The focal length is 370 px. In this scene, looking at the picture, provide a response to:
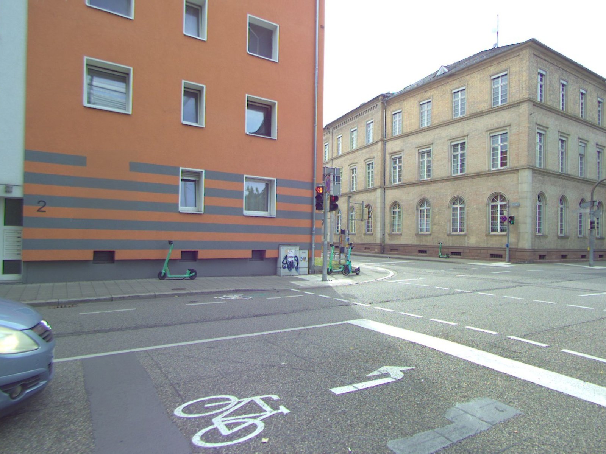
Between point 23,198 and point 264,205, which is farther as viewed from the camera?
point 264,205

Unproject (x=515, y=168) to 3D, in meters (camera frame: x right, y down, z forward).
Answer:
(13.79, -3.68, 25.00)

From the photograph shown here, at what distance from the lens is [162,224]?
37.4 ft

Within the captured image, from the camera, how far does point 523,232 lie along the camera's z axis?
80.5 ft

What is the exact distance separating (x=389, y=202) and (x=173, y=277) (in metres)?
26.1

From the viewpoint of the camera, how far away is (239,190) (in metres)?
12.9

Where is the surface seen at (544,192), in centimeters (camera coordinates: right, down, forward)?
(1637, -224, 2621)

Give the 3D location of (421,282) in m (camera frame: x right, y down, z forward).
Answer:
(3.73, 1.67, 11.97)

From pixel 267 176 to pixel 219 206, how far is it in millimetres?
2304

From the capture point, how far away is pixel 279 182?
45.2 ft

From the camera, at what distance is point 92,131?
10.3 meters

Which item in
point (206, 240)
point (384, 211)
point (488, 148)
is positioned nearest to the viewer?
point (206, 240)

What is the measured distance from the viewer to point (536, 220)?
2621 centimetres

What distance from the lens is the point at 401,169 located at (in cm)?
3292

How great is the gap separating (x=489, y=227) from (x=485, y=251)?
1.74 metres

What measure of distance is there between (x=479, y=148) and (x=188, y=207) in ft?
74.6

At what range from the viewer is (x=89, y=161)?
10.7 metres

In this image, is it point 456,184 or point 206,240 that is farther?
point 456,184

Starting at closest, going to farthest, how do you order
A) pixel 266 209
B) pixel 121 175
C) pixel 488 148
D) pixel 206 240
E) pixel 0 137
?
pixel 0 137
pixel 121 175
pixel 206 240
pixel 266 209
pixel 488 148

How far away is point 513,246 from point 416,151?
10.8 metres

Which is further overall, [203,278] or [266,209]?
[266,209]

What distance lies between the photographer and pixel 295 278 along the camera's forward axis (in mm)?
12442

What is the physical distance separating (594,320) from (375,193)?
28.6 meters
